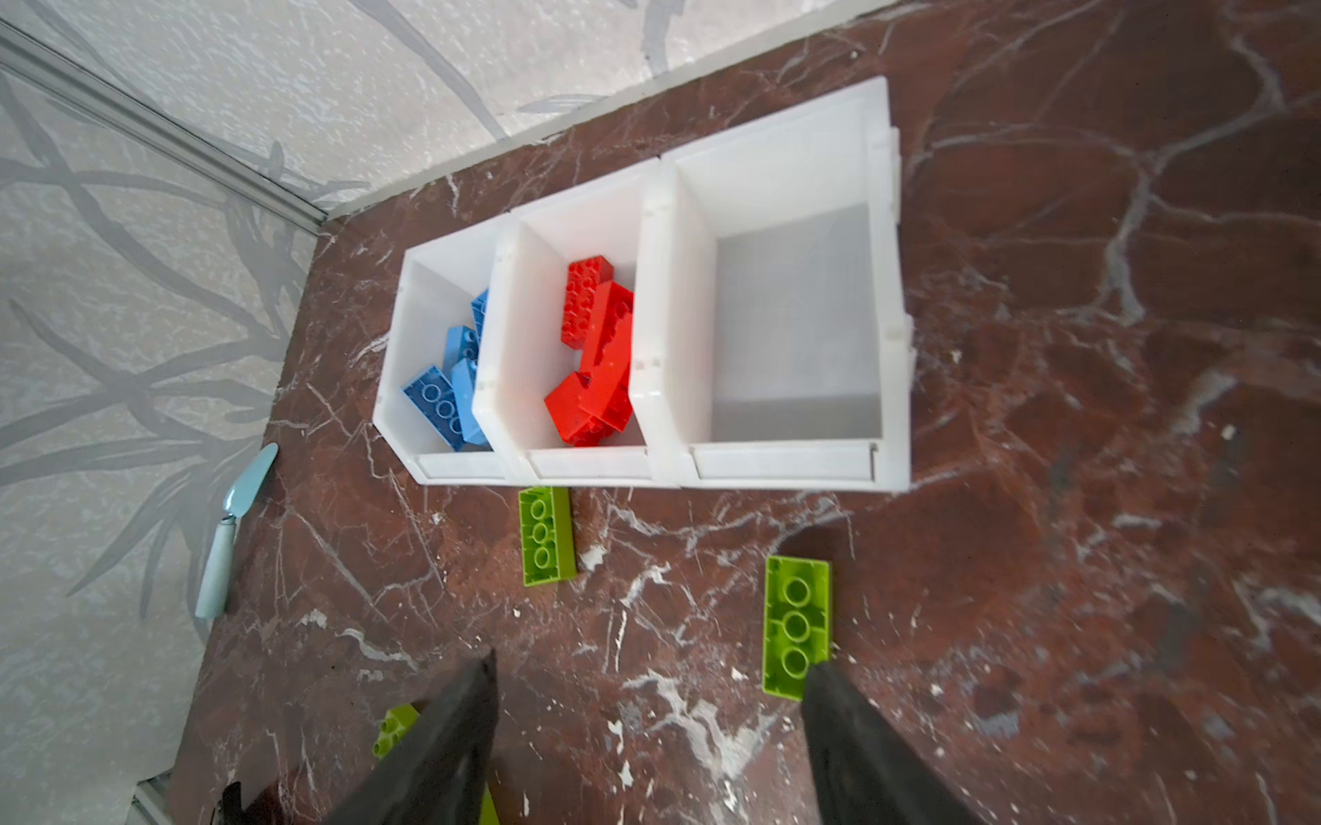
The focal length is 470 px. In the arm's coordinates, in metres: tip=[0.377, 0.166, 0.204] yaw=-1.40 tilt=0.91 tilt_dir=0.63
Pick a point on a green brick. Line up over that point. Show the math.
Green brick: pixel (795, 643)
Where the gripper would land: (807, 616)
Error right in the picture ≈ -0.008 m
Error up in the picture ≈ -0.013 m
Picture right, in the arm's axes = (cos(yaw), sin(yaw)) = (cos(-1.40), sin(-1.40)) = (0.170, -0.985)
Picture up, in the arm's axes = (-sin(yaw), cos(yaw)) = (0.985, 0.170)
Move = error right × picture right + error up × picture up = -0.008 × (0.170, -0.985) + (-0.013) × (0.985, 0.170) = (-0.014, 0.006) m
Goal = tip + move = (0.377, 0.166) + (-0.014, 0.006) = (0.363, 0.172) m
Length of the move = √((-0.014)² + 0.006²) = 0.015 m
Lined up before the move (within 0.02 m)? 0.015 < 0.02, so yes
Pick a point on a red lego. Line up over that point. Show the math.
Red lego: pixel (589, 270)
Where the gripper would land: (807, 616)
Error right in the picture ≈ -0.135 m
Error up in the picture ≈ 0.231 m
Picture right, in the arm's axes = (cos(yaw), sin(yaw)) = (cos(-1.40), sin(-1.40)) = (0.170, -0.985)
Picture up, in the arm's axes = (-sin(yaw), cos(yaw)) = (0.985, 0.170)
Move = error right × picture right + error up × picture up = -0.135 × (0.170, -0.985) + 0.231 × (0.985, 0.170) = (0.205, 0.172) m
Goal = tip + move = (0.377, 0.166) + (0.205, 0.172) = (0.582, 0.338) m
Length of the move = √(0.205² + 0.172²) = 0.268 m
Lined up before the move (within 0.02 m)? 0.268 ≥ 0.02, so no
